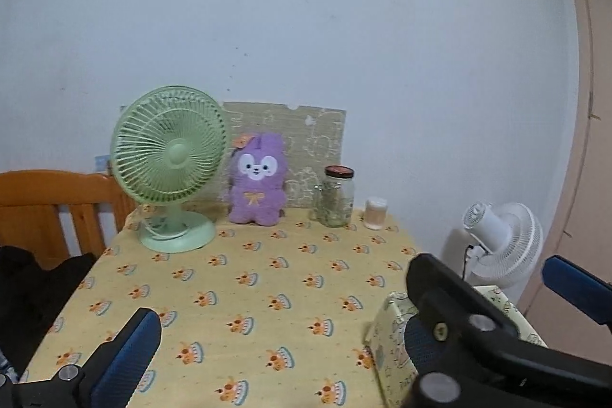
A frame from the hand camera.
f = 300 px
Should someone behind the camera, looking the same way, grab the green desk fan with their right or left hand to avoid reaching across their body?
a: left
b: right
a

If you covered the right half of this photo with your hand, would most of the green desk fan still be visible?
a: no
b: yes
b

